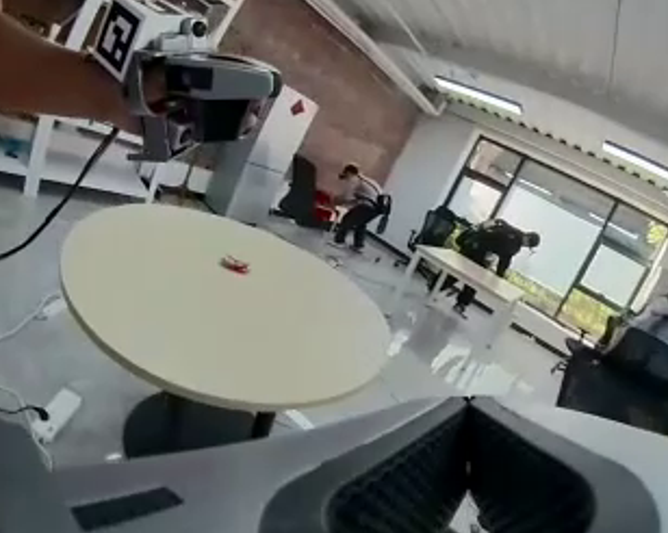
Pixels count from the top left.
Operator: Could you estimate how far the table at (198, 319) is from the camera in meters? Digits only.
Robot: 0.84
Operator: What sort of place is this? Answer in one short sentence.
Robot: It is an indoor workspace with tables, office chairs and large windows.
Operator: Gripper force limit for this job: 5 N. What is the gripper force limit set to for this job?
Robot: 5 N
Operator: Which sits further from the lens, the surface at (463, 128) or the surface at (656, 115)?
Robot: surface at (463, 128)
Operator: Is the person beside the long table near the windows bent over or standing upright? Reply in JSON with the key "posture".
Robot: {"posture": "bent over"}
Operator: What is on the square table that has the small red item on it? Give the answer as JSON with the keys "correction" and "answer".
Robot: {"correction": "the table with the small red item is round, not square", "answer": "only the small red item is seen on it"}
